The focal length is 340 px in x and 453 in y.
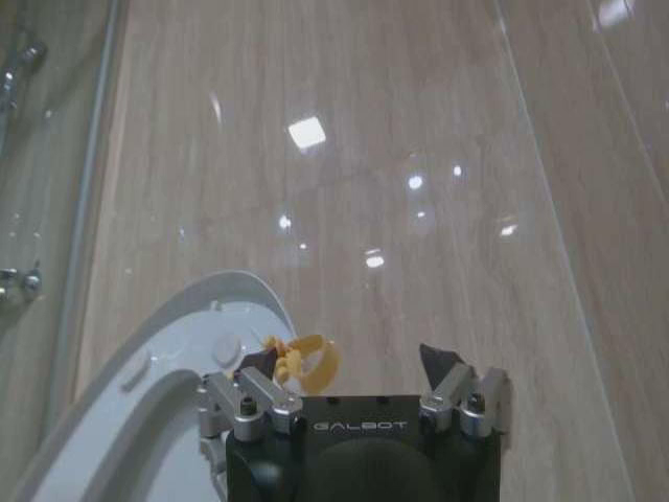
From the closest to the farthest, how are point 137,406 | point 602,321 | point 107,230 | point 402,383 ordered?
point 137,406 → point 602,321 → point 402,383 → point 107,230

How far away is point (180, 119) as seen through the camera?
82.7 centimetres

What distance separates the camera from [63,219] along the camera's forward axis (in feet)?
2.769

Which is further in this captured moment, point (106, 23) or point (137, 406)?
point (106, 23)

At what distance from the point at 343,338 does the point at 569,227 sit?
0.346 m

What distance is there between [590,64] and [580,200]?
12.5 centimetres

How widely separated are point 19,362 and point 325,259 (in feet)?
2.299

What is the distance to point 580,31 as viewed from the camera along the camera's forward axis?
0.365 metres

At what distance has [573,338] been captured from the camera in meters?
0.460

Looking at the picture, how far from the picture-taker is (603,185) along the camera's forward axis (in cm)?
36.6

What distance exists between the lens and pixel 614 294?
1.229 feet

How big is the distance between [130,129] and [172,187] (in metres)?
0.235

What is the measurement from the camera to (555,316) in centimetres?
47.4

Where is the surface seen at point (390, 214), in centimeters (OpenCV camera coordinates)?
(9.1, -5.2, 58.9)

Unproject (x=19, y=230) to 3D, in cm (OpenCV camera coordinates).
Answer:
(-77.8, -4.5, 83.2)

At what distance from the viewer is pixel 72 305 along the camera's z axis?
0.758 meters

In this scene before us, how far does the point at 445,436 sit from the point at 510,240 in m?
0.460

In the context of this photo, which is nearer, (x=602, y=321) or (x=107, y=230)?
(x=602, y=321)

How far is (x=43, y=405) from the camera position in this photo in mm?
690

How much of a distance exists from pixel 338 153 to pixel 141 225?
46.9 centimetres

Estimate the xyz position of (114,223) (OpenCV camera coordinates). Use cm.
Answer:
(-52.7, -5.7, 80.2)

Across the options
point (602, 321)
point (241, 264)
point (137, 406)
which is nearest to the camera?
point (137, 406)

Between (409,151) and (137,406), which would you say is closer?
(137,406)
